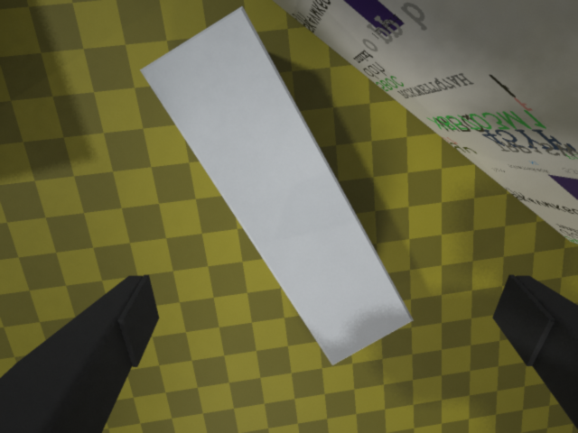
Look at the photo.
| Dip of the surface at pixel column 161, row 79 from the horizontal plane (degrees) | 0 |
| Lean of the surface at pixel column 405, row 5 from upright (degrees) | 0 |
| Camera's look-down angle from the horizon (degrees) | 75 |
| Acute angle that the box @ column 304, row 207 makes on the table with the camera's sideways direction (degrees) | 60 |
